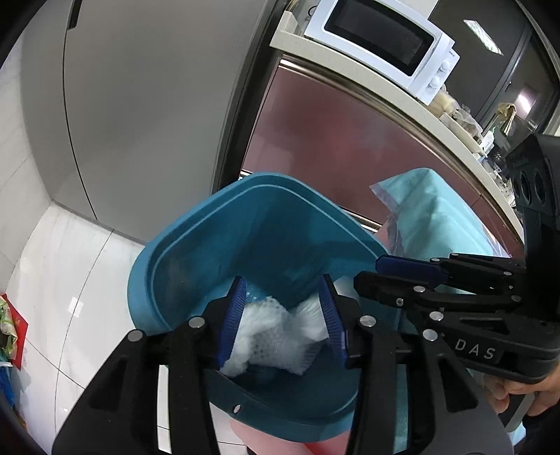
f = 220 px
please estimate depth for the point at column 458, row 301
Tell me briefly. About 3.2 in from the camera.
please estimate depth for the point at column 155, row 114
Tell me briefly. About 14.4 in from the camera.
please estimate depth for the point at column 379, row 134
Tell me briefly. About 16.3 in from the camera.
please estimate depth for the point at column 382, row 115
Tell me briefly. About 14.9 in from the camera.
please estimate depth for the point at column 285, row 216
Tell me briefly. About 10.1 in from the camera.
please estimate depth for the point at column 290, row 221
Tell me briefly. About 10.1 in from the camera.
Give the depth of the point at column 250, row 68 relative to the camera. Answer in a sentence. Its depth is about 13.5 in.
